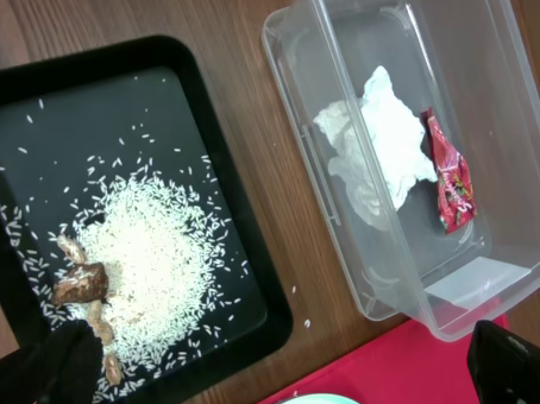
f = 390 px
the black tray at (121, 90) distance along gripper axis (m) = 0.26
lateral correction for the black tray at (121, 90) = left
